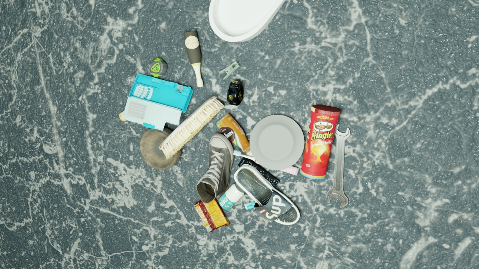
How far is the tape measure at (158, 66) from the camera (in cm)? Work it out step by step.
Edge pixels: (151, 73), (165, 61)
Real span across the line of sight ≈ 6.7 cm
Span in pixels = √((165 - 151)² + (73 - 61)²) = 18 px
Focal length ≈ 340 px
Distance = focal length × real span / span in pixels = 340 × 6.7 / 18 = 126.6 cm
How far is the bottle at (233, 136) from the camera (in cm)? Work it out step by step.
Edge pixels: (220, 118), (252, 155)
Real span across the line of sight ≈ 16.2 cm
Span in pixels = √((252 - 220)² + (155 - 118)²) = 49 px
Distance = focal length × real span / span in pixels = 340 × 16.2 / 49 = 112.4 cm
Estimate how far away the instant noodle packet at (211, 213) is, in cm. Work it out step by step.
Edge pixels: (199, 200), (214, 229)
Real span across the line of sight ≈ 12.3 cm
Span in pixels = √((214 - 199)² + (229 - 200)²) = 33 px
Distance = focal length × real span / span in pixels = 340 × 12.3 / 33 = 126.7 cm
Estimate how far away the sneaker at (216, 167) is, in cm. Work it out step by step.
Edge pixels: (226, 137), (206, 203)
Real span across the line of sight ≈ 23.7 cm
Span in pixels = √((226 - 206)² + (203 - 137)²) = 69 px
Distance = focal length × real span / span in pixels = 340 × 23.7 / 69 = 116.8 cm
